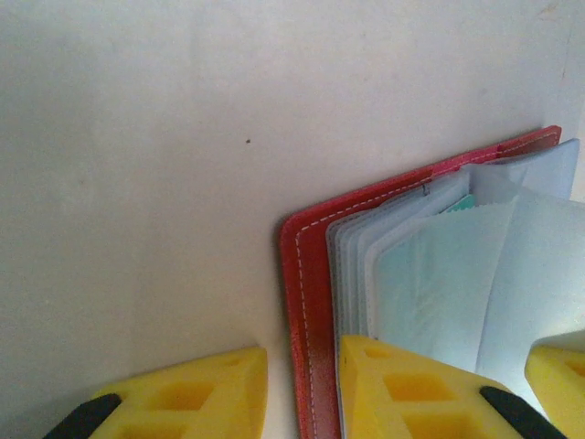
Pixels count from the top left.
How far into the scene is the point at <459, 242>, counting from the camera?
11.0 centimeters
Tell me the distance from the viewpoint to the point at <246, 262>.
7.0 centimeters
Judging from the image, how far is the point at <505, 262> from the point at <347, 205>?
8.0 centimeters
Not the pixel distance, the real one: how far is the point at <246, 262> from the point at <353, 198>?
3.0 centimeters
